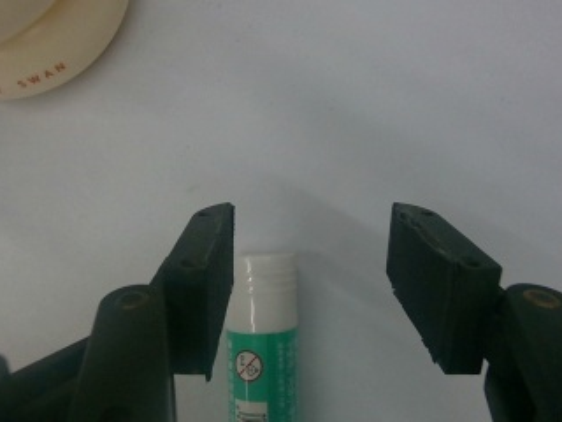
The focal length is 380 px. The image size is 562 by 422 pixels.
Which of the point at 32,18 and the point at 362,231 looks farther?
the point at 362,231

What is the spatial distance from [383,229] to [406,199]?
0.049ft

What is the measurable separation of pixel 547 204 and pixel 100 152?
179 mm

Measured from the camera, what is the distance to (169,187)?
152mm

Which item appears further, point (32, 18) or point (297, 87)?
point (297, 87)

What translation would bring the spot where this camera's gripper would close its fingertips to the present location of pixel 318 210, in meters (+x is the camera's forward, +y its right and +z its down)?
(0.039, 0.007, -0.007)

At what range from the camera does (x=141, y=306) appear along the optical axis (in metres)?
0.065

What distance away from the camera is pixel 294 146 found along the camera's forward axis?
0.501 feet

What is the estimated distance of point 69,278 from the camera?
149 mm

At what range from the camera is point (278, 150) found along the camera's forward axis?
153 mm

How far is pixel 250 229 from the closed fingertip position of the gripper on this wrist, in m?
0.043

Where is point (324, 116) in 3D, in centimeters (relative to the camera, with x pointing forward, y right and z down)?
(15.3, 1.7, -3.8)

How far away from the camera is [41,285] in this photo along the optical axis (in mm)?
149

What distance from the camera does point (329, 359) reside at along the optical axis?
0.485ft

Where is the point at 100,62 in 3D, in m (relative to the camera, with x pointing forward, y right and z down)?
(0.155, -0.074, -0.061)

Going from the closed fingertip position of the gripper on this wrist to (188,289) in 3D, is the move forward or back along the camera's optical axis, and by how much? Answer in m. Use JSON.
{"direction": "back", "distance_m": 0.043}

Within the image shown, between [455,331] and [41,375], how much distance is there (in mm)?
73

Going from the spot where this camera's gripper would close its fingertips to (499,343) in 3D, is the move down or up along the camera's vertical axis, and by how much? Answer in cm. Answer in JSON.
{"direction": "down", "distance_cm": 1.7}

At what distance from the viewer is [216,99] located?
15.4 centimetres

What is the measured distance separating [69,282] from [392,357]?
0.130 meters

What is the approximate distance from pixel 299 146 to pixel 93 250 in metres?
0.091

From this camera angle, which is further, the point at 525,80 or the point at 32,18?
the point at 525,80

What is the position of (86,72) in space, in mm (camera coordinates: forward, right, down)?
(154, -79, -56)

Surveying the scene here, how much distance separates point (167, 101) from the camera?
0.154m

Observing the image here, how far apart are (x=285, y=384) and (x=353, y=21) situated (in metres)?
0.140
